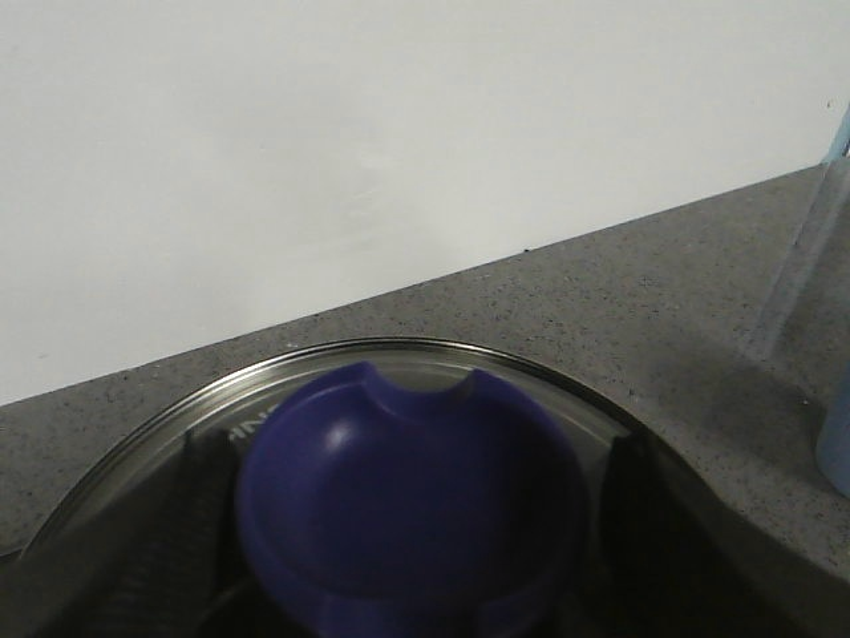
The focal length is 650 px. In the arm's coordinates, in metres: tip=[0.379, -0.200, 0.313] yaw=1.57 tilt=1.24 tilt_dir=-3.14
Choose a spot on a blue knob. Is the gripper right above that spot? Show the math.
Blue knob: at (413, 505)
Spot straight below the gripper: (423, 478)
Gap right in the picture ≈ -0.002 m
Gap up in the picture ≈ -0.009 m
Picture right, in the arm's axes = (cos(yaw), sin(yaw)) = (cos(1.57), sin(1.57)) = (0.001, 1.000)
Picture up, in the arm's axes = (-sin(yaw), cos(yaw)) = (-1.000, 0.001)
Move = gap right × picture right + gap up × picture up = -0.002 × (0.001, 1.000) + (-0.009) × (-1.000, 0.001) = (0.009, -0.002) m
Target = tip + move = (0.379, -0.200) + (0.009, -0.002) = (0.388, -0.202) m
Length of the move = √(0.009² + (-0.002)²) = 0.009 m
Lined up (within 0.02 m)? 0.009 < 0.02, so yes
